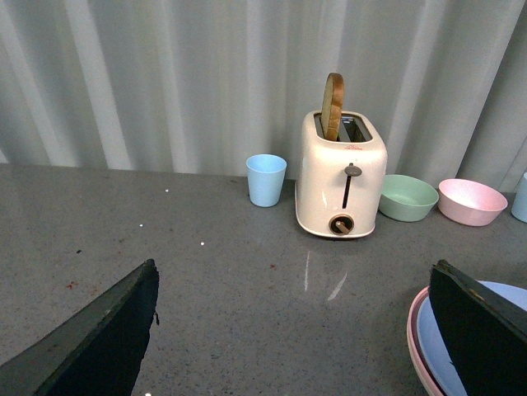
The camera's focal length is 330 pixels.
From the end effector fingertips to the pink plate near 410,334 it is 31.3 cm.
From the end effector fingertips to the light blue plate near 449,384 it is 34.1 cm.
